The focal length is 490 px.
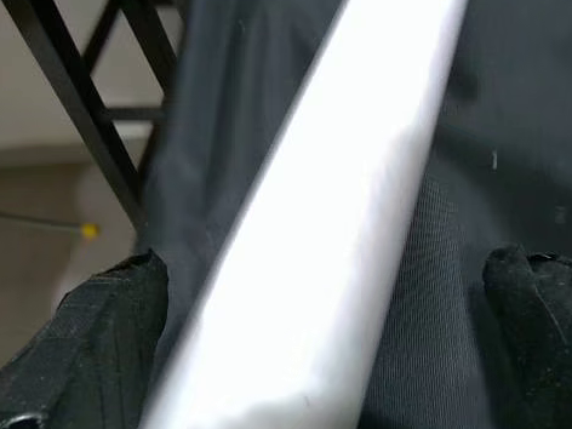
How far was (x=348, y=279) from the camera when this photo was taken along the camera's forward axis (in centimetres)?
9.6

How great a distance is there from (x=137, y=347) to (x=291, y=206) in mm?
41

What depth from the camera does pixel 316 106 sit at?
119 mm

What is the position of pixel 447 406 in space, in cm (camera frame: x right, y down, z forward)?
(3.4, 4.1, 10.4)

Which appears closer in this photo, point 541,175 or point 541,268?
point 541,268

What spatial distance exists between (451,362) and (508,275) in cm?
2.5

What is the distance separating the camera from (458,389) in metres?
0.105

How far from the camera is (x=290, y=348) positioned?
8.7cm

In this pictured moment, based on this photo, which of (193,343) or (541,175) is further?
(541,175)

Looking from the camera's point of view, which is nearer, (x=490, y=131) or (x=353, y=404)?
(x=353, y=404)

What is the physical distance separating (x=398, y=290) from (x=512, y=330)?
0.091ft

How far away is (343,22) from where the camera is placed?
0.437ft

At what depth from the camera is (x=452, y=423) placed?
10.4 centimetres

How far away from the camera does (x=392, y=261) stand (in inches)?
3.95

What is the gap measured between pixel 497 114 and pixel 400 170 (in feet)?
0.140

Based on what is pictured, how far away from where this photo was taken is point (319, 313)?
0.091 meters

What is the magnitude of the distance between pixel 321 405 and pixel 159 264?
0.047m

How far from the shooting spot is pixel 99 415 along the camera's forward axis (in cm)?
7.2

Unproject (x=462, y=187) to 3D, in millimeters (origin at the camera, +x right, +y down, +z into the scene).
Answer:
(45, -7, 126)

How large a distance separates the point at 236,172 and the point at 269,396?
71mm

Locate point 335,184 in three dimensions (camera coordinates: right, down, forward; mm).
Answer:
(10, -6, 105)
